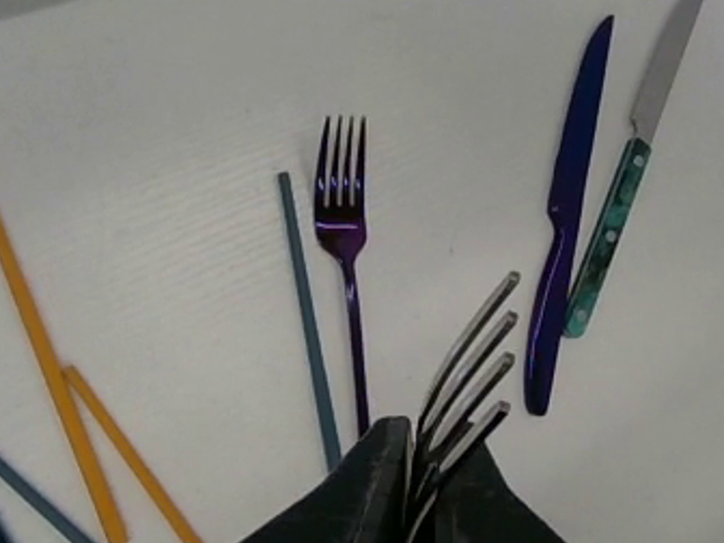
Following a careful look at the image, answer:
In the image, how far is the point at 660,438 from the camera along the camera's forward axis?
1.437 ft

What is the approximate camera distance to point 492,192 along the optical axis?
1.333 ft

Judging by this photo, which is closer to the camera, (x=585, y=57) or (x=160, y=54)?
(x=160, y=54)

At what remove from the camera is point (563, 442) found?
411 mm

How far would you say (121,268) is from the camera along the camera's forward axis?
1.096 feet

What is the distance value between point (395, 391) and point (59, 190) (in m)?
0.16

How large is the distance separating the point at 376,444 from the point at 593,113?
0.34m

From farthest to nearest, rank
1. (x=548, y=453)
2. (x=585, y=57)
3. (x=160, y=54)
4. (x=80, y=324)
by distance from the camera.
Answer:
(x=585, y=57) > (x=548, y=453) > (x=160, y=54) > (x=80, y=324)

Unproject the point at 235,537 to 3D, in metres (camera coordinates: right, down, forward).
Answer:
(-0.051, 0.108, 0.342)

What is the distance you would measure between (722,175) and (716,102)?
0.139ft

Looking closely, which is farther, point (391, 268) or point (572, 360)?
point (572, 360)

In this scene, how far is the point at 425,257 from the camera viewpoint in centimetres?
38.9

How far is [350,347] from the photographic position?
370mm

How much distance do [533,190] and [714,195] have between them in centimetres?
12.7

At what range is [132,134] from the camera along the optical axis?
1.117 ft

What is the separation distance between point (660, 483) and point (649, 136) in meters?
0.19

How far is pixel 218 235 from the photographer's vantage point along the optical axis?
35.1 centimetres

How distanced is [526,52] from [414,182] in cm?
9.5

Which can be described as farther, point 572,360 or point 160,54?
point 572,360

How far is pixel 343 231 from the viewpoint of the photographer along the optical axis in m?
0.37

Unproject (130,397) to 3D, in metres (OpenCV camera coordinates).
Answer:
(-0.088, 0.049, 0.331)

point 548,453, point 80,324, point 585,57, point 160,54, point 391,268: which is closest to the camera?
point 80,324

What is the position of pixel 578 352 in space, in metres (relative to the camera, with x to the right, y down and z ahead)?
(0.111, 0.041, 0.420)
